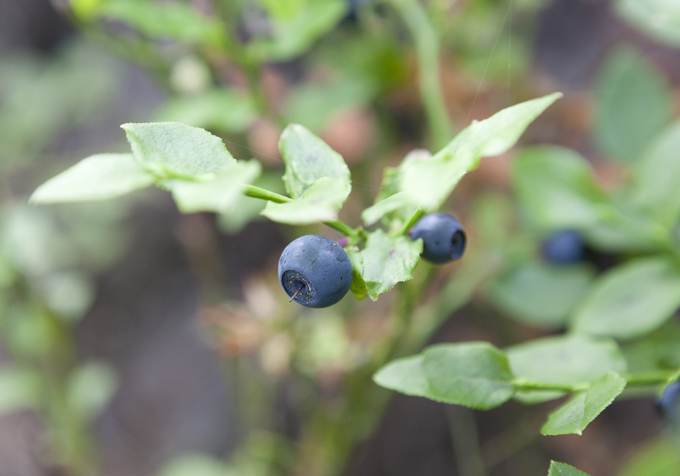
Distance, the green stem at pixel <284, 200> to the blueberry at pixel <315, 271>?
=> 0.8 centimeters
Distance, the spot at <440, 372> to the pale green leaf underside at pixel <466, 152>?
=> 3.2 centimeters
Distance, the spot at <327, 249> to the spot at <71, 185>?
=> 2.6 centimeters
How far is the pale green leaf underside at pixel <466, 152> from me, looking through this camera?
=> 6.7 centimeters
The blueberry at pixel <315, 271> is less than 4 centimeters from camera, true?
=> Nope
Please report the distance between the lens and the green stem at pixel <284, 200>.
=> 7.1 centimeters
